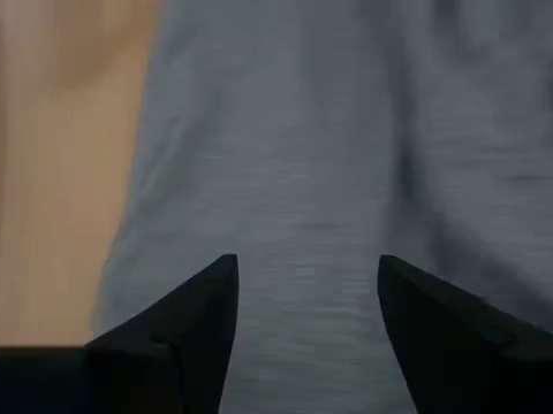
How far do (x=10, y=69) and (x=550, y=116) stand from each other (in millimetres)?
335

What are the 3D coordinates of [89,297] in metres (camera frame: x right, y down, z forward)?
(-0.094, 0.045, 0.186)

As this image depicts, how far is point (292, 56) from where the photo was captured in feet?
0.76

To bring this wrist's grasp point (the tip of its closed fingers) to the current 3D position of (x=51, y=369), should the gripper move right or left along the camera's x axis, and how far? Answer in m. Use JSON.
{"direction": "left", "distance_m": 0.033}

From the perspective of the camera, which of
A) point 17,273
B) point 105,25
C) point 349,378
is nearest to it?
point 349,378

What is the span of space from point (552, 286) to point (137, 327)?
0.593 feet

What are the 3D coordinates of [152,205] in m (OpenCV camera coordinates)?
(-0.067, -0.001, 0.201)

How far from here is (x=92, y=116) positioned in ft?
0.75

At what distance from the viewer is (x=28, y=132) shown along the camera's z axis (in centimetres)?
23.1

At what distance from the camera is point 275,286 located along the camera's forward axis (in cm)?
17.8

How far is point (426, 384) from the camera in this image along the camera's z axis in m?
0.08

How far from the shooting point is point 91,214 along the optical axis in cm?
20.4

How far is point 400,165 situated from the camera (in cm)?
19.6

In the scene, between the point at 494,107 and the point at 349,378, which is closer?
the point at 349,378

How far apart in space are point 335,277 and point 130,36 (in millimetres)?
210

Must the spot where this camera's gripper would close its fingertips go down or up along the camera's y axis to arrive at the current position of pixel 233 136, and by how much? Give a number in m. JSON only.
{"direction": "up", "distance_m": 0.060}

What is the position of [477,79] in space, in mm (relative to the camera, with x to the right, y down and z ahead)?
(115, -73, 210)

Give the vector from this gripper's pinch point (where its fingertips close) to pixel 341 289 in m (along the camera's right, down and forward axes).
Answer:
(0.019, 0.018, 0.065)

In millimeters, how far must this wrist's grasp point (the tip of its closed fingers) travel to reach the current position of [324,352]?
72

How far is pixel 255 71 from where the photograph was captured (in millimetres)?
229

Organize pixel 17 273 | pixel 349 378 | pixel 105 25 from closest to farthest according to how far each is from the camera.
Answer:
1. pixel 349 378
2. pixel 17 273
3. pixel 105 25

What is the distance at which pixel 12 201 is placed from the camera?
0.21m

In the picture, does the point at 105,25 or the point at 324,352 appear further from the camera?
the point at 105,25

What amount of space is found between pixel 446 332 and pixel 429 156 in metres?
0.14

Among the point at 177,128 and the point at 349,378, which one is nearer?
the point at 349,378

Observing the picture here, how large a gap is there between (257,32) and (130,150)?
11.0cm

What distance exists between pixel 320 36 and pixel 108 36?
144 millimetres
